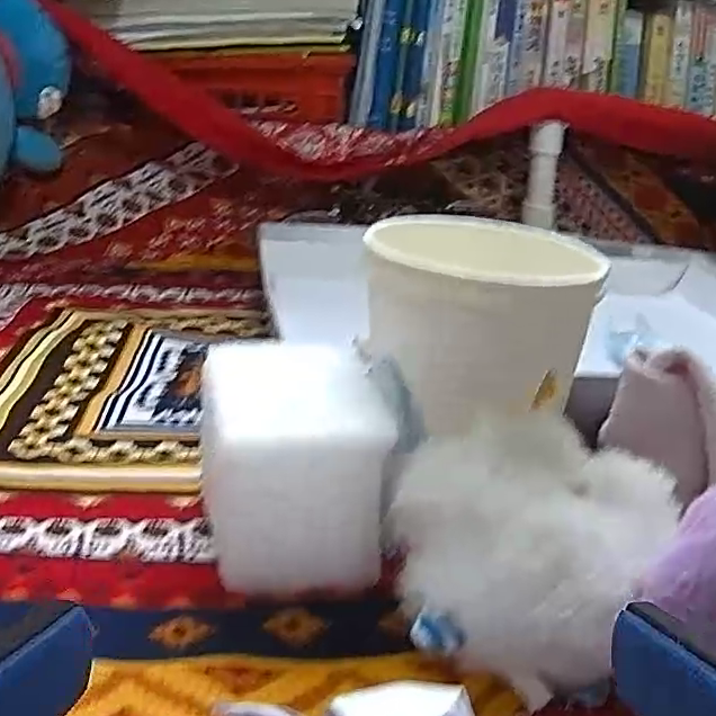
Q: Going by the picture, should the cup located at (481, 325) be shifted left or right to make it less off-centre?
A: left
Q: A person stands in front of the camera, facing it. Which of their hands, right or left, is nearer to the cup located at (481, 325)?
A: left
